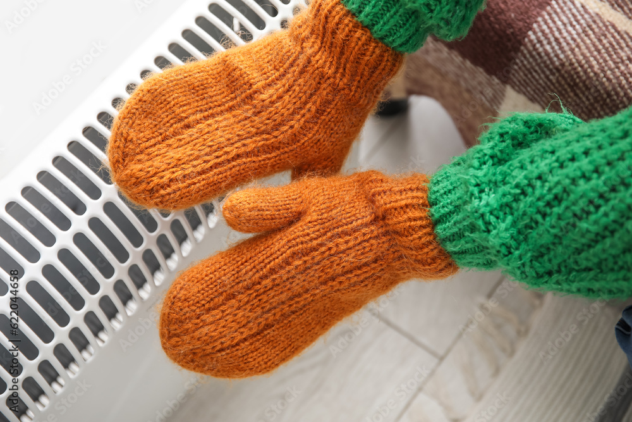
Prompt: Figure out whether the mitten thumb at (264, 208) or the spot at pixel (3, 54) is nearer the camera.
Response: mitten thumb at (264, 208)

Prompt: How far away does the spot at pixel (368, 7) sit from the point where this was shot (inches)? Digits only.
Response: 19.2

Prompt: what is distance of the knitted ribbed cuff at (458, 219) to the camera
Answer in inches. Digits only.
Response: 18.0

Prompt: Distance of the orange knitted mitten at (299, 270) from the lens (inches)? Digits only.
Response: 19.4

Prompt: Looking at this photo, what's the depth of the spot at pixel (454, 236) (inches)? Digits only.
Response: 18.3

